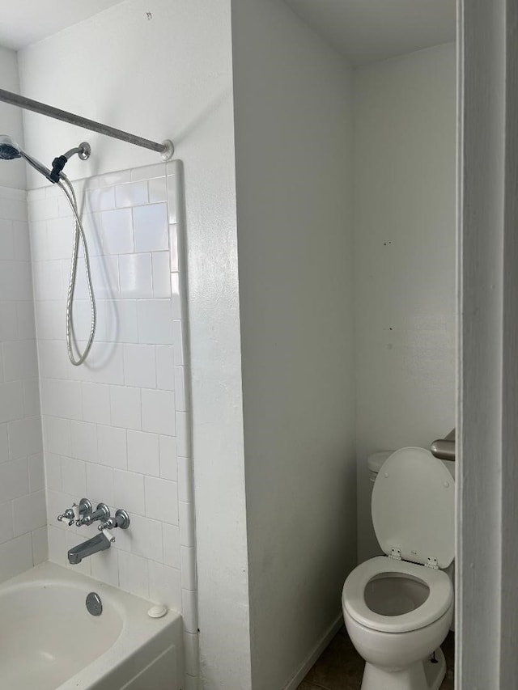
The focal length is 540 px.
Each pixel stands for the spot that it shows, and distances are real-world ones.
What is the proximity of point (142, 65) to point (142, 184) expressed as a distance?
0.40m

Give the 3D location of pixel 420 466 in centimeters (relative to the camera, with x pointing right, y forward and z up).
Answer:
(66, 221, -49)

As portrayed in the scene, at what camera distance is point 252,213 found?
181 centimetres

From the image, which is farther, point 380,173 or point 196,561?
point 380,173

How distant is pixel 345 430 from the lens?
2.52m

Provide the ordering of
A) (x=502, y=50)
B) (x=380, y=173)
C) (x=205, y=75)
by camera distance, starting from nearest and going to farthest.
(x=502, y=50)
(x=205, y=75)
(x=380, y=173)

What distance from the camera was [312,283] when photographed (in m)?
2.18

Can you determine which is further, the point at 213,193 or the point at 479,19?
the point at 213,193

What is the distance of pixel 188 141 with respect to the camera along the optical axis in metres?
1.81

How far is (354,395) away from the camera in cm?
260

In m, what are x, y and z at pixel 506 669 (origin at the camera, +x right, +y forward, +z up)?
(0.19, 0.42, -0.25)

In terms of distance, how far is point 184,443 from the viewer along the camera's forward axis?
75.1 inches

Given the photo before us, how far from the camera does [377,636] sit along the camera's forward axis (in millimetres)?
1805

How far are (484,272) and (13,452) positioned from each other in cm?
223

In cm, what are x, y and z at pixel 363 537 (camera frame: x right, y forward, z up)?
(51, 265, -94)

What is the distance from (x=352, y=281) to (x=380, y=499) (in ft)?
3.22

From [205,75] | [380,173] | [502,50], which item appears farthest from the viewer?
[380,173]

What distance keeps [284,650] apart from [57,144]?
84.5 inches

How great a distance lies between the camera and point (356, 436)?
2623 millimetres

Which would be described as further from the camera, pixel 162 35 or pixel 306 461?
pixel 306 461

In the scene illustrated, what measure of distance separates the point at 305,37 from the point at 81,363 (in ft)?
4.98

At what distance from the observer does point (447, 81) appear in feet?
7.46

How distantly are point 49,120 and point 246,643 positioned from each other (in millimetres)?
2093
